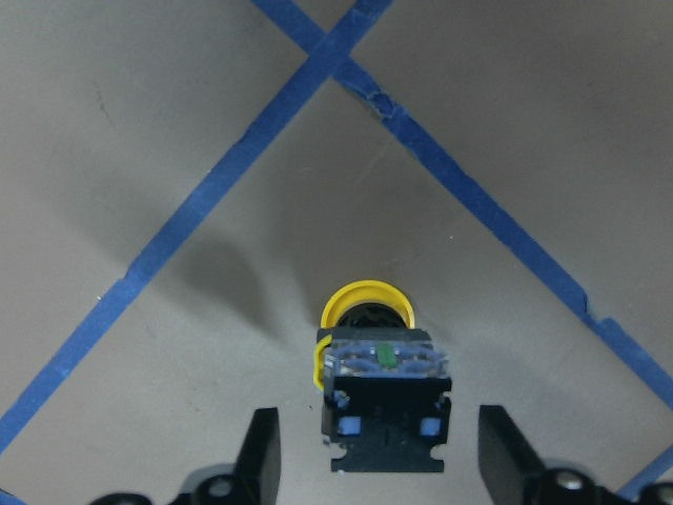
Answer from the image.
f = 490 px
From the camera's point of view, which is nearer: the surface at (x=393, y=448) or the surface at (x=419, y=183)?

Should be the surface at (x=393, y=448).

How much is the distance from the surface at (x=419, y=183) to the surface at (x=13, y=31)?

It comes to 15.9cm.

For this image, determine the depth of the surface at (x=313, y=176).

The depth is 19.2cm.

